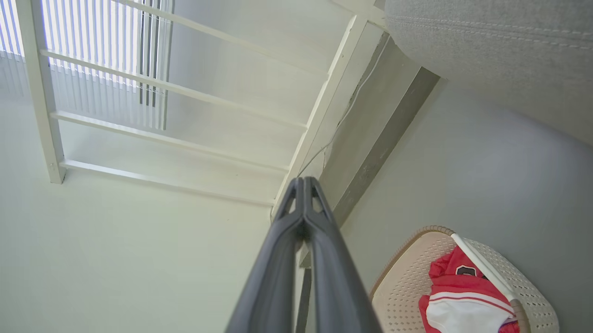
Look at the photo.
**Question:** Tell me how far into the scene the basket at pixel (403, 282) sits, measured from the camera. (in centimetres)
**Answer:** Maybe 47 centimetres.

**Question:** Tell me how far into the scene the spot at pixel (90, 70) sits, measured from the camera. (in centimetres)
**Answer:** Maybe 76 centimetres.

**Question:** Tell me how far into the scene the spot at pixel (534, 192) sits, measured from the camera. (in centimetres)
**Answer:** Maybe 37 centimetres.

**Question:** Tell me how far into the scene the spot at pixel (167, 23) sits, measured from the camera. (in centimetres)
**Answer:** Maybe 68 centimetres.

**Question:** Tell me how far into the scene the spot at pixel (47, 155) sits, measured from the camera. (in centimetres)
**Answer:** Maybe 76 centimetres.

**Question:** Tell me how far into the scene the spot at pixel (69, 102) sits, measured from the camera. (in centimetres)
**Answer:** Maybe 81 centimetres.

